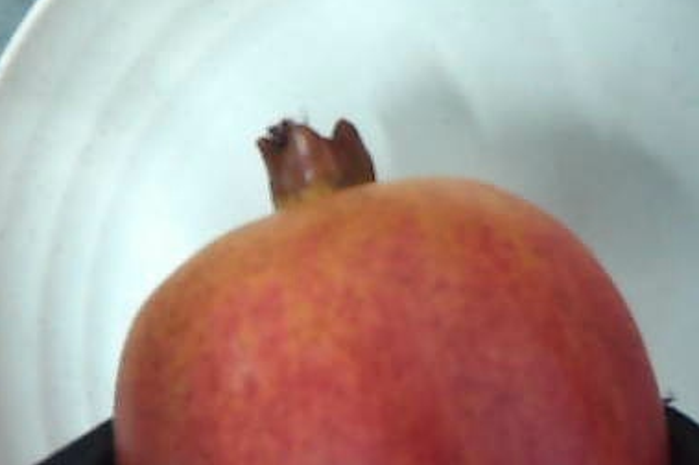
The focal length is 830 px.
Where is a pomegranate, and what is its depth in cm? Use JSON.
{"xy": [390, 436], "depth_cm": 8.6}
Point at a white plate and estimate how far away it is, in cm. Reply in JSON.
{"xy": [674, 21], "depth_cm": 14.7}
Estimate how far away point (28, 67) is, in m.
0.142
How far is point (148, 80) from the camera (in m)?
0.154
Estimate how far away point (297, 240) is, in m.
0.097
